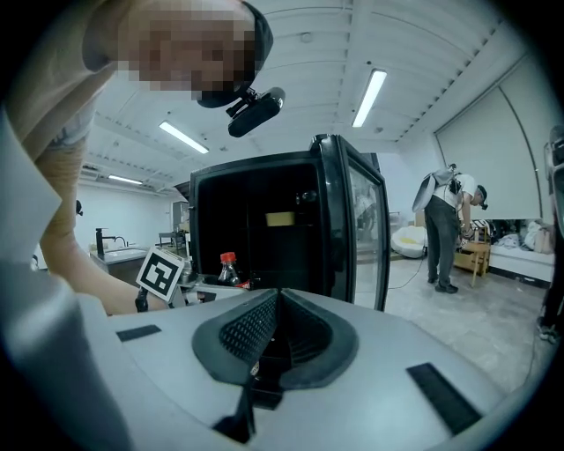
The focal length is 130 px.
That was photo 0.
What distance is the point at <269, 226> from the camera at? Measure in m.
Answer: 0.465
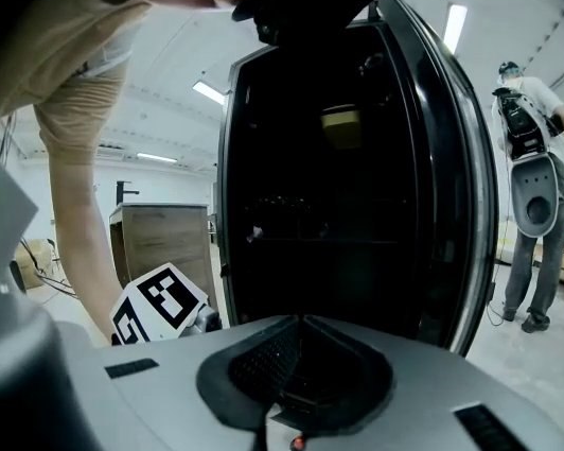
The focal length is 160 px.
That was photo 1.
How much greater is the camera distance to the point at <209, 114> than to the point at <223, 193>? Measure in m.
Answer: 2.531
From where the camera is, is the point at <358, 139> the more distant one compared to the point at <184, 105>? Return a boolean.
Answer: False
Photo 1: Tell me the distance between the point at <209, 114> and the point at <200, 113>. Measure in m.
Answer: 0.181
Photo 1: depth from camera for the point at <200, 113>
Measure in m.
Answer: 2.923
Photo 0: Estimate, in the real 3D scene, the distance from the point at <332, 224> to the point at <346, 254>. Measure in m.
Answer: 0.063
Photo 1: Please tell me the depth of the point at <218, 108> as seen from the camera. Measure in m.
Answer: 2.821
